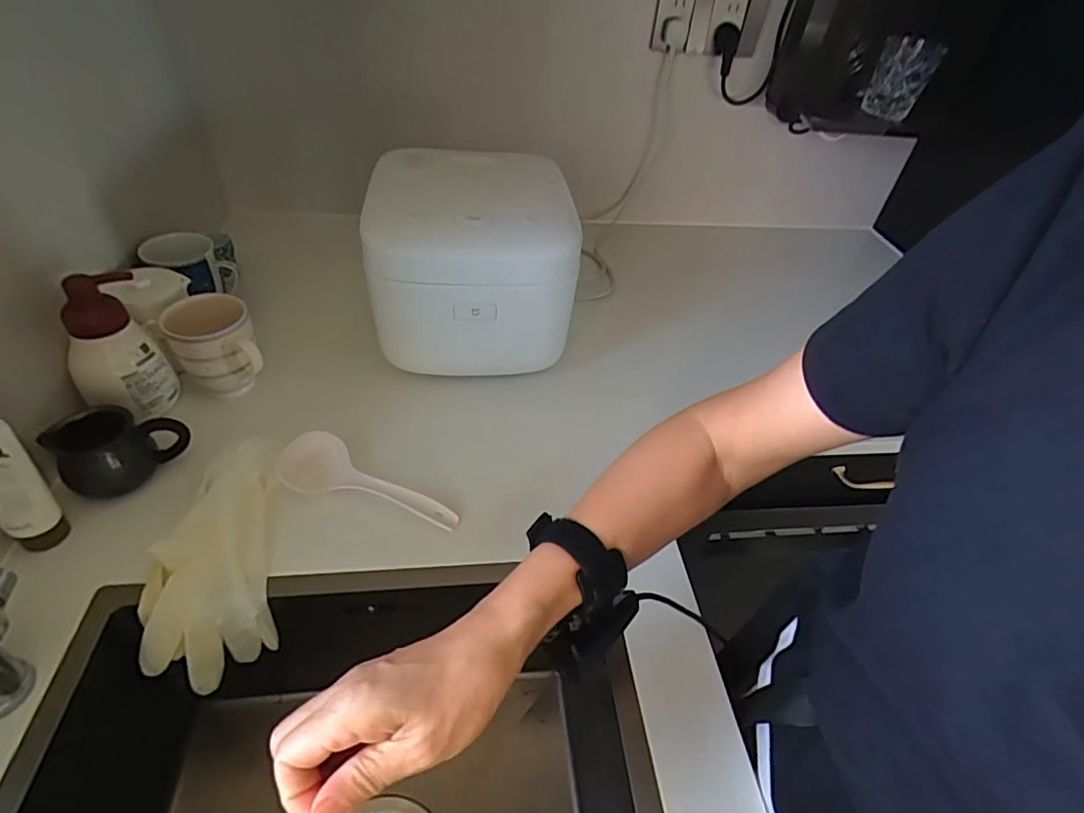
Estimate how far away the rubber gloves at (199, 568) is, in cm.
50.7
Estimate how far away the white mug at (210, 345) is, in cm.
61.0
